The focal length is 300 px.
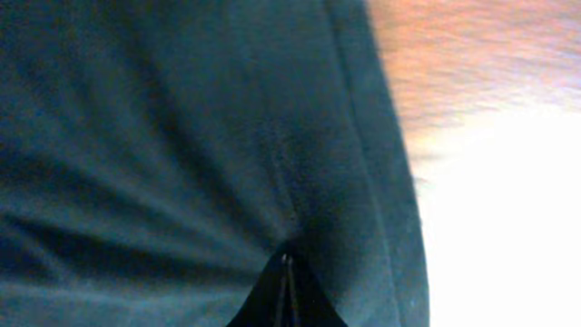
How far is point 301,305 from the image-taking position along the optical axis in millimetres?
61

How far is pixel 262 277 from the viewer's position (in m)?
0.075

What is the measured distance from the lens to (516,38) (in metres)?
0.073

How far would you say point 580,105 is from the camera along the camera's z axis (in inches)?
2.91

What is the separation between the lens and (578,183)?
82 millimetres

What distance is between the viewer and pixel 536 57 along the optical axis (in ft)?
0.241

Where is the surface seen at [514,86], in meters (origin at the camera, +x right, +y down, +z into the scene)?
(0.060, -0.020, 0.077)

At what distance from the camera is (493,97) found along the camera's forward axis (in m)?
0.079

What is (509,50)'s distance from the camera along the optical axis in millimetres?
74

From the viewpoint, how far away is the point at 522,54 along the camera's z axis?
74mm
